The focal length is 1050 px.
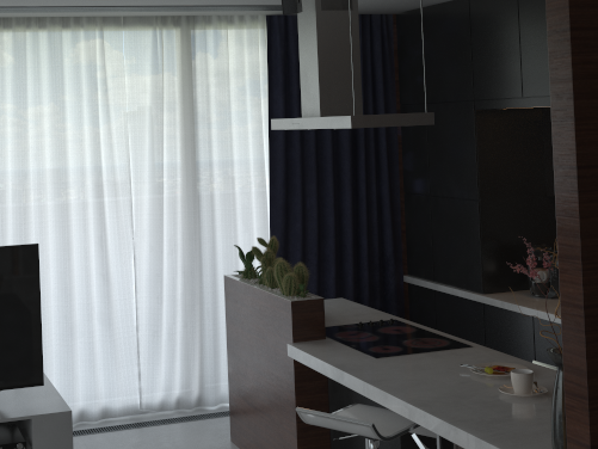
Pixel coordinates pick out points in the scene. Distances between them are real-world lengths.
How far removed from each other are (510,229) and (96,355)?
2.68 m

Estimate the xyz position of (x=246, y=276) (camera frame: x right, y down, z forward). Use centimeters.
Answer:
(-30, 29, 603)

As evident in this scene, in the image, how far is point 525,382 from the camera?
4225 millimetres

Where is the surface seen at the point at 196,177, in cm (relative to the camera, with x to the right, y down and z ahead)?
(-67, -30, 683)

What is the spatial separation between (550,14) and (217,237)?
4.10 metres

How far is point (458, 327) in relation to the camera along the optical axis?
682 centimetres

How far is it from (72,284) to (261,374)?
5.07 feet

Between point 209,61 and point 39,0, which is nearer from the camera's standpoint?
point 39,0

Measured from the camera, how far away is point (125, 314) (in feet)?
22.2

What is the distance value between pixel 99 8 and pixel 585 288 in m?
3.72

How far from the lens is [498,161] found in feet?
21.3

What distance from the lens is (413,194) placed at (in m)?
7.22

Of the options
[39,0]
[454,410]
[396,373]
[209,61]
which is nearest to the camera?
[454,410]

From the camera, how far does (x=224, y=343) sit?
23.2 feet

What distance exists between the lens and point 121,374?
678 centimetres

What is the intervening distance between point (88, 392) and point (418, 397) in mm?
3053

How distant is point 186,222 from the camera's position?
6.87 meters

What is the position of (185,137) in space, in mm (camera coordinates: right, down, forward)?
(-737, -561, 6820)

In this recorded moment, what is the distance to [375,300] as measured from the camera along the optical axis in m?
7.38

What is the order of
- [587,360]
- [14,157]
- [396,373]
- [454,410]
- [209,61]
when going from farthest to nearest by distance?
[209,61] > [14,157] > [396,373] > [454,410] > [587,360]

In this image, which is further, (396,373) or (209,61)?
(209,61)

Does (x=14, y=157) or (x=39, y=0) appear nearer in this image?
(x=39, y=0)

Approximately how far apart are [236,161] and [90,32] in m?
1.30
